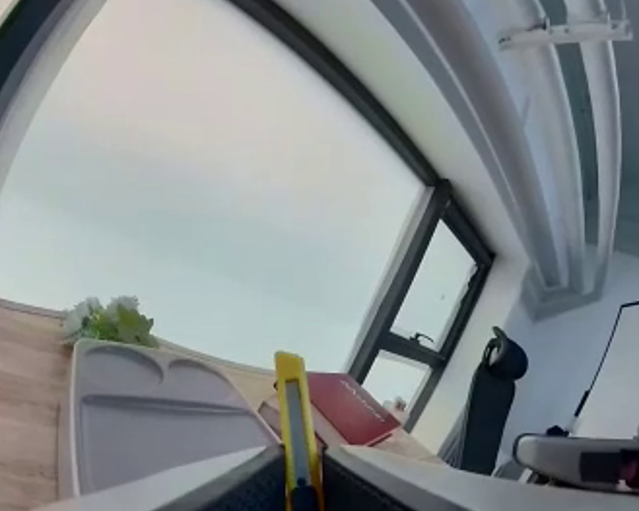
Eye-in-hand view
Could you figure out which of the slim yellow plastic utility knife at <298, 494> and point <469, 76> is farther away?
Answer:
Point <469, 76>.
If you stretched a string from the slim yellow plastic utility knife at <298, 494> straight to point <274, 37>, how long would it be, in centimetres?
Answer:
118.5 cm.
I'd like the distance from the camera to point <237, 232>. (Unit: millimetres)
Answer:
969 mm.
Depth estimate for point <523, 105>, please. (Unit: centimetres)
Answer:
104.6 cm.
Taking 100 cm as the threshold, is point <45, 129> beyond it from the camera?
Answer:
No.
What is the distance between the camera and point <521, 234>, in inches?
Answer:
65.3 in.
